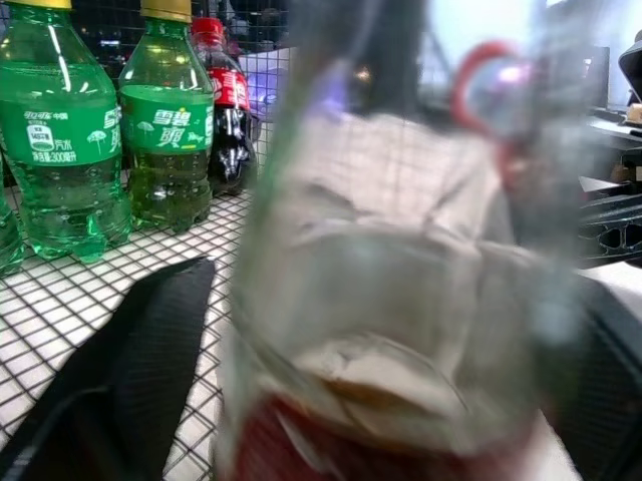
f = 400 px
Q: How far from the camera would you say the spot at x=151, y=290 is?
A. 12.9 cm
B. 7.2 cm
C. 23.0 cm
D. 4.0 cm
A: B. 7.2 cm
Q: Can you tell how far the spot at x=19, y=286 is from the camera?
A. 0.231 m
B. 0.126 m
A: A. 0.231 m
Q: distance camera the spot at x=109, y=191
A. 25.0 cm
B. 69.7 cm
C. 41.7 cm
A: A. 25.0 cm
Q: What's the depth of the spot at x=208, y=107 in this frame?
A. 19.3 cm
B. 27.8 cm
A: B. 27.8 cm
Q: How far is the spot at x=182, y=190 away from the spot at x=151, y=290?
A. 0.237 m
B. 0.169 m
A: A. 0.237 m
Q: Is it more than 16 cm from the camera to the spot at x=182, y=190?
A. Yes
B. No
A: A. Yes
